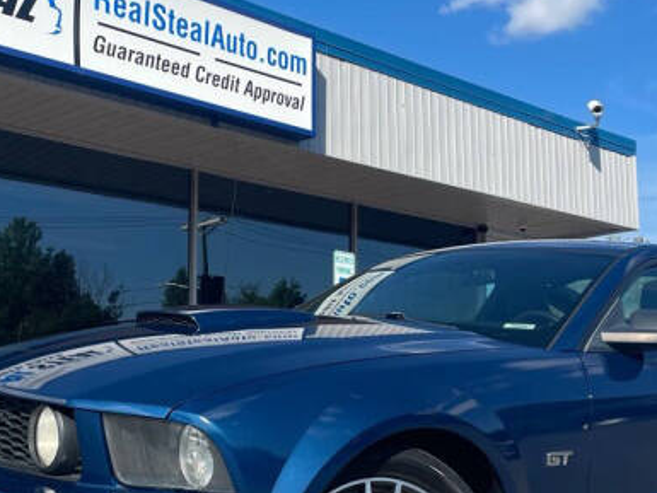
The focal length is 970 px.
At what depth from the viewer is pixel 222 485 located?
2.35 metres

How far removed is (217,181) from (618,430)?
8649 mm

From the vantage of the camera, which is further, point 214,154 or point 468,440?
point 214,154

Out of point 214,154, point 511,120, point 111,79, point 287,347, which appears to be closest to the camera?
point 287,347

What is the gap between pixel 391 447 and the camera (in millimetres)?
2638

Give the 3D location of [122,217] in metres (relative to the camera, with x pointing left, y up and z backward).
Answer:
(2.23, 0.31, -10.56)

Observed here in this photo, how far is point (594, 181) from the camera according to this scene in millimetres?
13763

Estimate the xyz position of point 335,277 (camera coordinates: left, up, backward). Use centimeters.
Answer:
(-8, -38, -1195)

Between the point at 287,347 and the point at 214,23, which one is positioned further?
the point at 214,23

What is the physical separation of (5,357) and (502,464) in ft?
5.22

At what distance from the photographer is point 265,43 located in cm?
941

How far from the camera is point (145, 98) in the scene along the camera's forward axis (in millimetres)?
8655

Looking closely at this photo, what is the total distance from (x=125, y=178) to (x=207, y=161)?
91 cm

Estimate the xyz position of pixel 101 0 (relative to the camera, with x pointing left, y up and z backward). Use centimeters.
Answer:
(189, 204, -825)

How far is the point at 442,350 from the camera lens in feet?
9.65

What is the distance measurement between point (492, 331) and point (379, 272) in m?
1.02

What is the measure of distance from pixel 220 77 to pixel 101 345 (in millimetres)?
6261

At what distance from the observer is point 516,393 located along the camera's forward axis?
2879 millimetres

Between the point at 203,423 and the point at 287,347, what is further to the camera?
the point at 287,347

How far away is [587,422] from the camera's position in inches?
118

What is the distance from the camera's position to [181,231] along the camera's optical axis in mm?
11045

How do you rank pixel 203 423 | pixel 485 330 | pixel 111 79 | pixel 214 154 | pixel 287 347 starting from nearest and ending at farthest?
pixel 203 423
pixel 287 347
pixel 485 330
pixel 111 79
pixel 214 154

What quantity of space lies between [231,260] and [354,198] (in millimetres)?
2056
